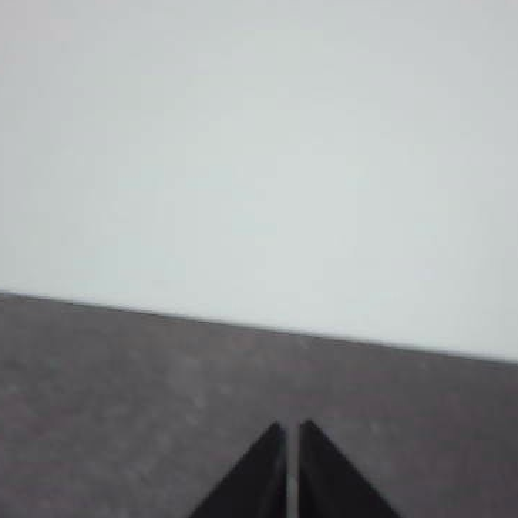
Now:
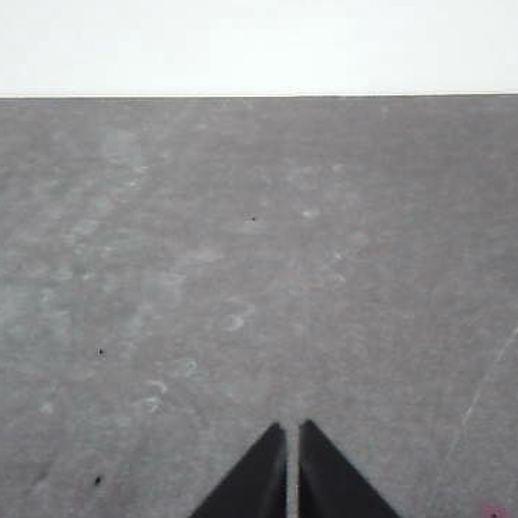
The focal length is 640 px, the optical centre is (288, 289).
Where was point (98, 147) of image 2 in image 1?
[166, 372]
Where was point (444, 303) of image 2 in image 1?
out of view
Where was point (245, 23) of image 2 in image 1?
[309, 276]
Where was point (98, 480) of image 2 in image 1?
out of view
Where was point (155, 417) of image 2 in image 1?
out of view
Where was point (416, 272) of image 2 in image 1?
out of view
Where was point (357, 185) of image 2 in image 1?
[393, 452]
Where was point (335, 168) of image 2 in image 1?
[374, 428]
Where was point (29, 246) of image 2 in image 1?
[95, 481]
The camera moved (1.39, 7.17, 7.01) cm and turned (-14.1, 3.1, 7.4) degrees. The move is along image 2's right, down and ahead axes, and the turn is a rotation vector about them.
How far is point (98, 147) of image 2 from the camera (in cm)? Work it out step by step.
Same point in image 1: (166, 372)
Lens distortion: small
Without the rotation = (166, 372) rotated by (14.1, -3.1, -7.4) degrees = (132, 232)
Parallax in y = 232 - 147 = 85 px
Pixels from centre = 232 - 289 = -57 px
Depth = (focal length * move down - pixels from centre * move ahead) / parallax = (640 * 7.17 - (-57) * 7.01) / 85 = (4588.8 - (-399.57)) / 85 = 4988.37 / 85 = 58.7 cm
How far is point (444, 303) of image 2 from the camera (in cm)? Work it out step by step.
Same point in image 1: out of view, so can't triangulate
Depth by eye: about 36.5 cm
